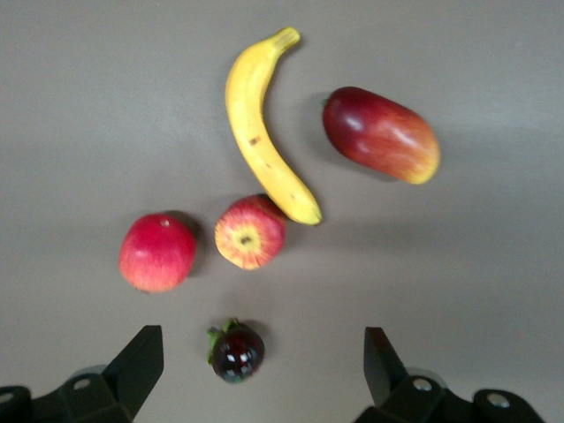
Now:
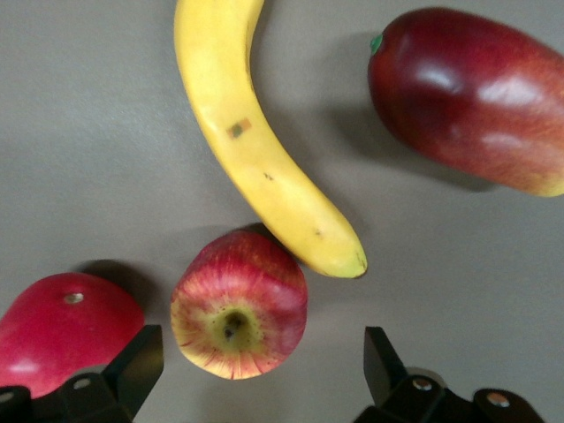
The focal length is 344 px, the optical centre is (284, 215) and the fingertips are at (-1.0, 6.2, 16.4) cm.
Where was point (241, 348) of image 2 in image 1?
[249, 250]
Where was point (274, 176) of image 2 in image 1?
[271, 165]
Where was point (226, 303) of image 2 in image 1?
[244, 226]
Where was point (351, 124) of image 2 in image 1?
[315, 141]
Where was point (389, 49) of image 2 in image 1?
[330, 106]
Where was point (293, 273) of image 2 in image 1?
[278, 215]
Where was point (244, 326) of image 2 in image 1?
[251, 240]
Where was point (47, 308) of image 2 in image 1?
[151, 226]
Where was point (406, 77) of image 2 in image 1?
[338, 120]
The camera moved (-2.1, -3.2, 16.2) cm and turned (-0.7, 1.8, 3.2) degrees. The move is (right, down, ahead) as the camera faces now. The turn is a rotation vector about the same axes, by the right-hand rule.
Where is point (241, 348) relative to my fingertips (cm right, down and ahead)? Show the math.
Same point in image 1: (249, 250)
Lens distortion: small
With the camera's turn undone = (249, 250) rotated by (0.7, -1.8, -3.2) degrees = (240, 248)
Disparity in y = 248 − 348 = -100 px
Pixels from centre = 248 − 215 = 33 px
Depth = (focal length × move down − pixels from centre × move ahead) / disparity = (344 × (-3.2) − 33 × 16.2) / (-100) = (-1100.8 − 534.6) / (-100) = -1635.4 / (-100) = 16.4 cm
Right of the camera = (x − centre x) × depth / focal length = (241 − 284) × 16.4 / 344 = -2.0 cm
Down from the camera = (y − centre y) × depth / focal length = (348 − 215) × 16.4 / 344 = 6.3 cm
Offset = (right, down, depth) − fingertips = (-2.0, 6.3, 16.4) − (-1.0, 6.2, 16.4) = (-1.0, 0.1, 0.0) cm
Between the fingers? yes
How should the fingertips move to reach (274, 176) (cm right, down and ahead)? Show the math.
Same point in image 1: (271, 165)
Lens distortion: small
With the camera's turn undone = (271, 165) rotated by (0.7, -1.8, -3.2) degrees = (257, 162)
Disparity in x = 257 − 274 = -17 px
Pixels from centre = 257 − 284 = -27 px
Depth = (focal length × move right − pixels from centre × move ahead) / disparity = (344 × (-2.1) − (-27) × 16.2) / (-17) = (-722.4 − (-437.4)) / (-17) = -285 / (-17) = 16.8 cm
Right of the camera = (x − centre x) × depth / focal length = (274 − 284) × 16.8 / 344 = -0.5 cm
Down from the camera = (y − centre y) × depth / focal length = (176 − 215) × 16.8 / 344 = -1.9 cm
Offset = (right, down, depth) − fingertips = (-0.5, -1.9, 16.8) − (-1.0, 6.2, 16.4) = (0.5, -8.1, 0.4) cm
Between the fingers? no
